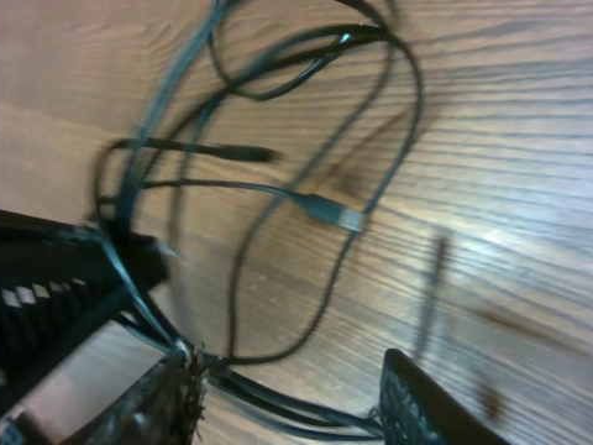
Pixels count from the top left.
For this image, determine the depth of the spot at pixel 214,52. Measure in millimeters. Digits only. 368
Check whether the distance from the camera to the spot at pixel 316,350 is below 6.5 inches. no
